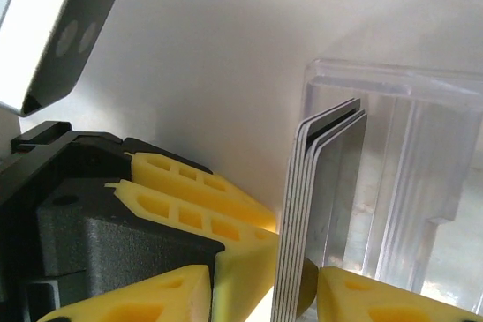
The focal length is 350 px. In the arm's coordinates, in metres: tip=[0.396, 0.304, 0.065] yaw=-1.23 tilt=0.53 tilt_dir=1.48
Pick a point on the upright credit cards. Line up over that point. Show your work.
Upright credit cards: pixel (309, 192)
Spot straight below the gripper: (320, 216)
Gap right in the picture ~ 0.014 m, after correcting for the viewing angle (in raw pixels, the point is left of the landing spot)
Gap up in the picture ~ 0.030 m
Picture right, in the arm's axes = (cos(yaw), sin(yaw)) = (cos(-1.23), sin(-1.23)) = (0.334, -0.942)
Picture up, in the arm's axes = (-sin(yaw), cos(yaw)) = (0.942, 0.334)
Move = gap right * picture right + gap up * picture up = 0.014 * (0.334, -0.942) + 0.030 * (0.942, 0.334) = (0.033, -0.003) m
Target = tip + move = (0.396, 0.304) + (0.033, -0.003) = (0.429, 0.301) m
Distance to move = sqrt(0.033**2 + (-0.003)**2) = 0.033 m
Already lined up (within 0.02 m)? 0.033 >= 0.02, so no
